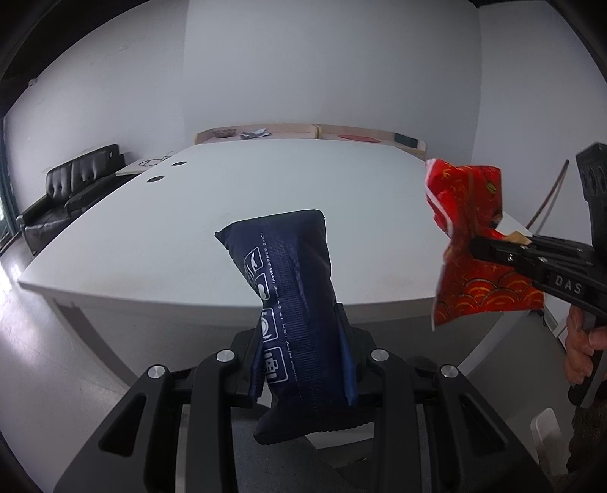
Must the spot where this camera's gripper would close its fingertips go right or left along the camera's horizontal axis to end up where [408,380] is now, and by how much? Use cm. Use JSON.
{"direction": "right", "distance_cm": 3.6}

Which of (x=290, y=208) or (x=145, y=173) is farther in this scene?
(x=145, y=173)

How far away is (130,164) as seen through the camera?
175.1 centimetres

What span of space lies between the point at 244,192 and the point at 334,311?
428 millimetres

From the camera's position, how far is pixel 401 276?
26.4cm

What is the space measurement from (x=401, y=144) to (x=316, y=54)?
3.222 ft

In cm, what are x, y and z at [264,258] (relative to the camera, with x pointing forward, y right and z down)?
(11.7, -1.9, 0.3)

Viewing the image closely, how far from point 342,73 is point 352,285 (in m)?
1.843

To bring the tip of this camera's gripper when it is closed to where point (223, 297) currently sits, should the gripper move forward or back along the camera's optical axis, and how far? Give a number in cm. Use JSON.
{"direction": "forward", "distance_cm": 9.7}

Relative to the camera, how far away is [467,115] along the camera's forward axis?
1548 mm

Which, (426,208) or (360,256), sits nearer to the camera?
(360,256)

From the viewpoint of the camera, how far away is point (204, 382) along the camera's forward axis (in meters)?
0.065

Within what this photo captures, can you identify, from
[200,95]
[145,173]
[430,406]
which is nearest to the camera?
[430,406]

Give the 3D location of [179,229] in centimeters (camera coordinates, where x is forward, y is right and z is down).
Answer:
(34.2, -20.0, -3.8)

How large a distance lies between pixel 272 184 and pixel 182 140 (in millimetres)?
1886

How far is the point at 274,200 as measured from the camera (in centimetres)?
44.2

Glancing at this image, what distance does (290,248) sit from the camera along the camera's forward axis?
0.381 ft

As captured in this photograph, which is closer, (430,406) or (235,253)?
(430,406)

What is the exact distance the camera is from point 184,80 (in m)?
1.302

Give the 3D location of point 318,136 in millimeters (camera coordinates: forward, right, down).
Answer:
(1363, 103, -743)

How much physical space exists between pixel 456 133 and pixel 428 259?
2217 millimetres

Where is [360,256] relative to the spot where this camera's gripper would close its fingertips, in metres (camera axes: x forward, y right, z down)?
(0.165, 0.075, -0.030)

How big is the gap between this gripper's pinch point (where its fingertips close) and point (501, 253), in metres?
0.168

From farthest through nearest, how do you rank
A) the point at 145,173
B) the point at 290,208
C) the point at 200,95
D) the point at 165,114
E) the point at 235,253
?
the point at 165,114 → the point at 200,95 → the point at 145,173 → the point at 290,208 → the point at 235,253

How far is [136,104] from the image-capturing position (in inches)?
58.59

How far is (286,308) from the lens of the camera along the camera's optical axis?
10.5 centimetres

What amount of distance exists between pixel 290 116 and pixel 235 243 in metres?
1.797
